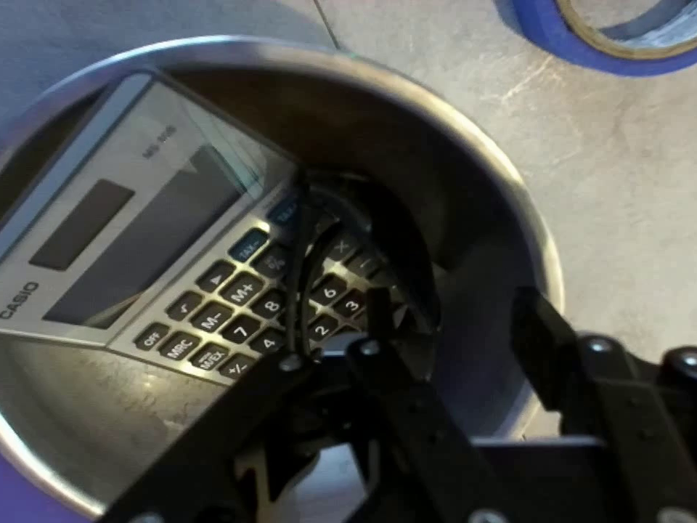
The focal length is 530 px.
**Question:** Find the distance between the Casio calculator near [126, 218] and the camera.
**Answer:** 15.2 cm

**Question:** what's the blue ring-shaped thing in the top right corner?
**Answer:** a roll of tape

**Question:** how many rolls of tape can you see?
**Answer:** just one

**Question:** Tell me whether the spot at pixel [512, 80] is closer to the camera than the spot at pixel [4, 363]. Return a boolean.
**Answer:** false

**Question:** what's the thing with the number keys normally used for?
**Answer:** doing sums

